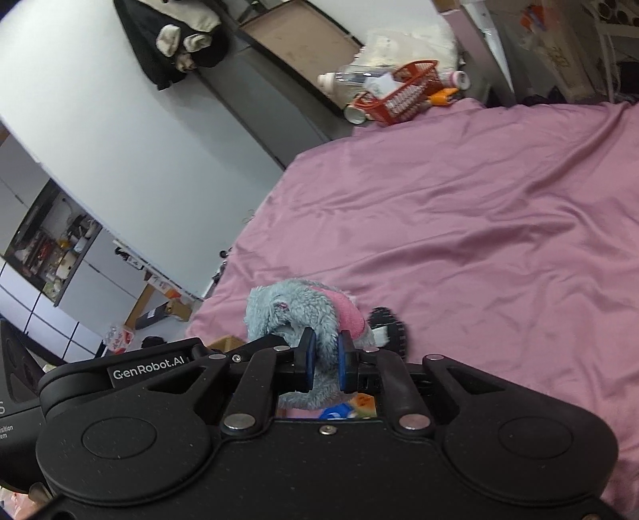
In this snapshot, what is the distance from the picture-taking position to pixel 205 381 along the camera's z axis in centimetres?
7.2

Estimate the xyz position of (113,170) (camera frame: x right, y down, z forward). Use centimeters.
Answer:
(-100.1, -43.8, 107.7)

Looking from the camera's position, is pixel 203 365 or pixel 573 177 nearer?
pixel 203 365

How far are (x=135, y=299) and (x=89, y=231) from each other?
72.2 centimetres

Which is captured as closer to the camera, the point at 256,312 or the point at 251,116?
the point at 256,312

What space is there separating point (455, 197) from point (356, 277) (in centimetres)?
16.3

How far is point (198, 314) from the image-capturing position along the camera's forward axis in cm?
57.6

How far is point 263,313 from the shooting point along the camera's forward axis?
160 millimetres

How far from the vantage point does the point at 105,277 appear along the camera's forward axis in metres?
1.959

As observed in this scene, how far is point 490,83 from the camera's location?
50.4cm

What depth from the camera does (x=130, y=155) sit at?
1.122 metres

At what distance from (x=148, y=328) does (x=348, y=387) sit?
7.416 feet

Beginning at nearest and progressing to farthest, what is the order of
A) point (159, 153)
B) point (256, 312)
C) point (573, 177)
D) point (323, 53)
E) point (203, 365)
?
point (203, 365) < point (256, 312) < point (573, 177) < point (323, 53) < point (159, 153)

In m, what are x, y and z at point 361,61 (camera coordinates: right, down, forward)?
(0.095, -0.576, 0.703)

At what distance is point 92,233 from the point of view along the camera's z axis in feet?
6.135

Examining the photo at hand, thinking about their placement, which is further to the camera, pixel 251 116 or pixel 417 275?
pixel 251 116

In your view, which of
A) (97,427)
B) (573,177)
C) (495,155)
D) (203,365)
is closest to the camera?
(97,427)

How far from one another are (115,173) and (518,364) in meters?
1.540

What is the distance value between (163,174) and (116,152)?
0.906 ft

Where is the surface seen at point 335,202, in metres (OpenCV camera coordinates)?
(0.013, -0.107, 0.511)

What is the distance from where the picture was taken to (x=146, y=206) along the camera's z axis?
1226 millimetres

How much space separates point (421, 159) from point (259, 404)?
457 millimetres

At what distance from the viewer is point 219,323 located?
1.692 feet
